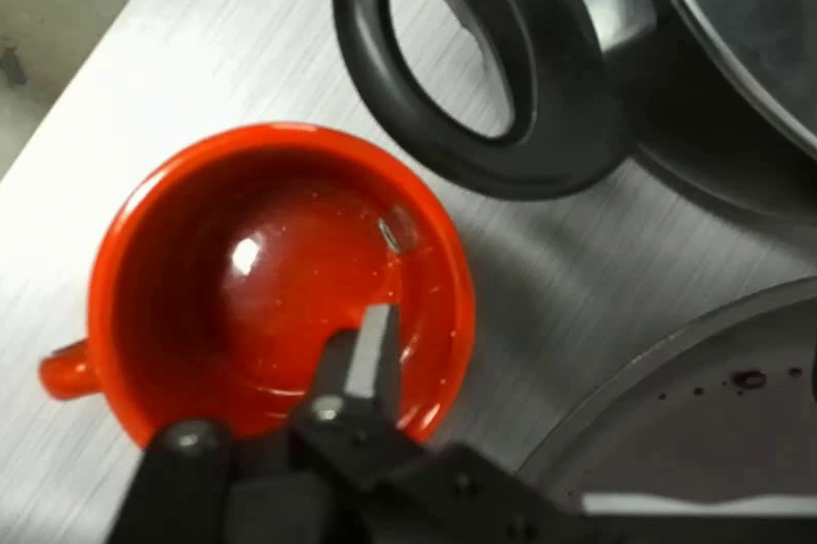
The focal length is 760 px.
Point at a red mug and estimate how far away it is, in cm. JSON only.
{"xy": [283, 230], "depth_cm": 25.5}
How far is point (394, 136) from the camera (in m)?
0.15
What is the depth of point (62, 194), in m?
0.24
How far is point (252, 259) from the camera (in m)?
0.25
